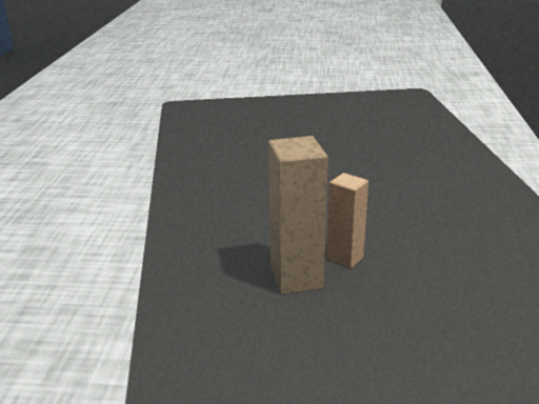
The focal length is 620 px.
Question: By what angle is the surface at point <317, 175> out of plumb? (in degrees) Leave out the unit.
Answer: 0

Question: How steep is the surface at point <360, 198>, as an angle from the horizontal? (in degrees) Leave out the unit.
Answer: 90

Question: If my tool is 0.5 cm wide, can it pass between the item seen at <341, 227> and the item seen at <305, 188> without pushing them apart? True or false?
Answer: True

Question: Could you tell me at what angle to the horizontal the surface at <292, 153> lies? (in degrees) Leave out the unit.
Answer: 1

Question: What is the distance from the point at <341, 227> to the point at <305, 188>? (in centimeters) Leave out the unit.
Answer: 5.1

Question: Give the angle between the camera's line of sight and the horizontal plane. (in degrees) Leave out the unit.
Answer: 29

